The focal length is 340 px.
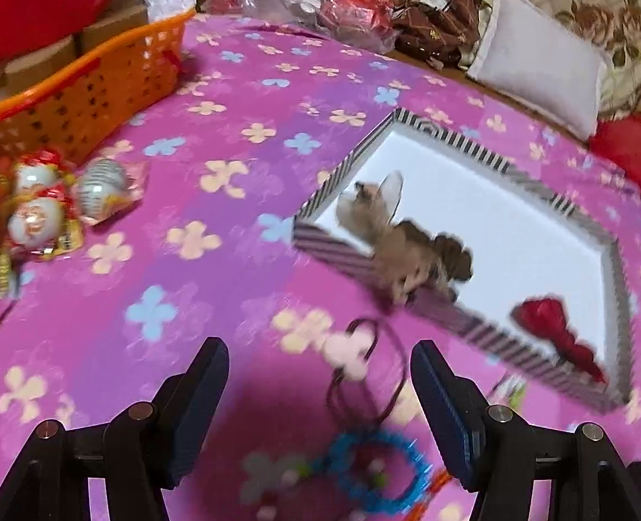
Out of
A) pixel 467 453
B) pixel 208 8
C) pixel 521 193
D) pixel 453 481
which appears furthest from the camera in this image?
pixel 208 8

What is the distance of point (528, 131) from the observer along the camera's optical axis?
1.628 feet

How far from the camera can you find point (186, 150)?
327 mm

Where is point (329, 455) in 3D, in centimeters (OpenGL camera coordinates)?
(0.6, -11.7, -18.2)

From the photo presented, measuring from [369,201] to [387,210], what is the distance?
0.02 m

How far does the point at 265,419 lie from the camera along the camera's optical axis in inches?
7.49

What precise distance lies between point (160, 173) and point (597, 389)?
0.43 m

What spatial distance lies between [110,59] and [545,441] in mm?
429

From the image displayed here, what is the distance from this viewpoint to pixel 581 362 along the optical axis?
20.7 centimetres

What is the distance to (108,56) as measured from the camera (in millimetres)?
256

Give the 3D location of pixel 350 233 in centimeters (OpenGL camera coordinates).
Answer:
(2.5, 2.2, -28.3)

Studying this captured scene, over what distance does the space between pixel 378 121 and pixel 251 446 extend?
392 millimetres

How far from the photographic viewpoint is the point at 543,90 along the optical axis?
658 millimetres

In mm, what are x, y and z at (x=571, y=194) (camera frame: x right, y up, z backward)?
(384, 102, -414)

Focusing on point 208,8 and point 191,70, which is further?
point 208,8

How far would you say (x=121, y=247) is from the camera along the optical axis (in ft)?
0.81

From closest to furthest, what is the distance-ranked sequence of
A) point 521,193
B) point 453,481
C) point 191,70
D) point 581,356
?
point 453,481
point 581,356
point 521,193
point 191,70

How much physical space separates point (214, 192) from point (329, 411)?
20.7cm

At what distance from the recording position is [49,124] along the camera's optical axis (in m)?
0.23

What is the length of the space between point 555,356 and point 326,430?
0.697ft

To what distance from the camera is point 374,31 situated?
65.8 cm

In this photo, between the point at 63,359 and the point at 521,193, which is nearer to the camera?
the point at 63,359

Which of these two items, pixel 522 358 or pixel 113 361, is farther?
pixel 522 358
